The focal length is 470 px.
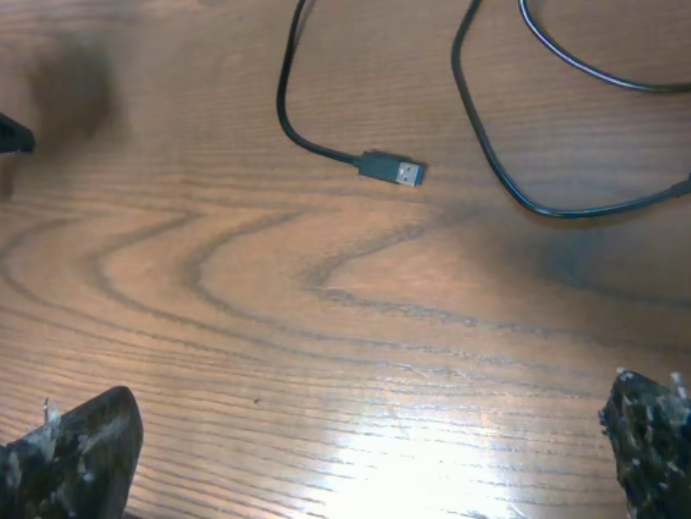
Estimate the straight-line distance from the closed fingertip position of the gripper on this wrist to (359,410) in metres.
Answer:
0.171

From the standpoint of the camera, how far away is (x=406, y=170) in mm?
277

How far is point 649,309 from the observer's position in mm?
217

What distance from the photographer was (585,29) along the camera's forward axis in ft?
0.858

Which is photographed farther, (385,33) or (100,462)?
(385,33)

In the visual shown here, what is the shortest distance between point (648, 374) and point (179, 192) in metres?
0.313

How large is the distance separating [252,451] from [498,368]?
0.151 meters

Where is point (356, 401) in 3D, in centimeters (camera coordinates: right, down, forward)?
(0.6, 7.9, 26.1)

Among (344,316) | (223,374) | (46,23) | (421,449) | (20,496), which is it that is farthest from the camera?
(46,23)

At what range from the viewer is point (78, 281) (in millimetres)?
365

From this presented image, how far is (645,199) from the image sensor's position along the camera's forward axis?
227mm

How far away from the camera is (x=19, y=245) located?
401mm

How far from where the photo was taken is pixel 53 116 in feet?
1.393

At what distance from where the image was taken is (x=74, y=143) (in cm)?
40.5

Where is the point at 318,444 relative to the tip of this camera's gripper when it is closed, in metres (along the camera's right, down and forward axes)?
(-0.018, 0.070, 0.168)

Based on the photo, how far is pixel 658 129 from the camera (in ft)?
0.768

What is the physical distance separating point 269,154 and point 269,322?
11.5 cm

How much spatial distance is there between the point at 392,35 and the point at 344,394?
0.232m

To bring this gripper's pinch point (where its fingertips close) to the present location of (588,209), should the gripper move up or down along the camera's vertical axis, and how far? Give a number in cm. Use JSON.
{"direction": "up", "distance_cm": 6.0}

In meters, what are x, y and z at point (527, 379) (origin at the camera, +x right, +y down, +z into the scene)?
(0.091, 0.060, 0.230)

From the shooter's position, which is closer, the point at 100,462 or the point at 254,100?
the point at 100,462

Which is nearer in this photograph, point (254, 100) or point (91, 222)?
point (254, 100)

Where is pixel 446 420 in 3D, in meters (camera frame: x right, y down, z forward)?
(0.053, 0.083, 0.240)

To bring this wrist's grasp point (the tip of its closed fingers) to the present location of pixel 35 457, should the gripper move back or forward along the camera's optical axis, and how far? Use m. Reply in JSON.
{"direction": "back", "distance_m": 0.026}

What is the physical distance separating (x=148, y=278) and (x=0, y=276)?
16.3 centimetres

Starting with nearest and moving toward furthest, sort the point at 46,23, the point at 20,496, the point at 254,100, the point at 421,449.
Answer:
the point at 20,496 → the point at 421,449 → the point at 254,100 → the point at 46,23

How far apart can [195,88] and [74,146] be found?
0.416ft
